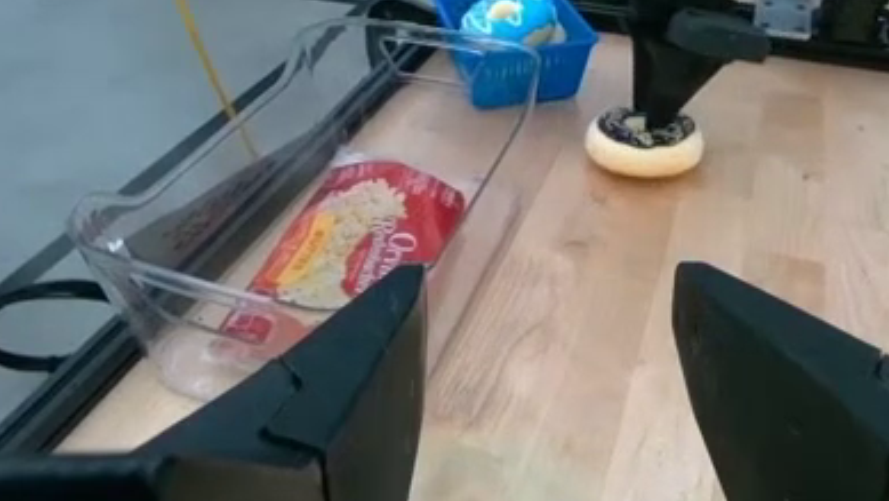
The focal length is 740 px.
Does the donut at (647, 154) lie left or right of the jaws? right
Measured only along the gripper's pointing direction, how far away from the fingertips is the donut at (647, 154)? 15 in
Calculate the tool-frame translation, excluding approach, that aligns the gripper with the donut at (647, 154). 4 in to the right; 5 in down
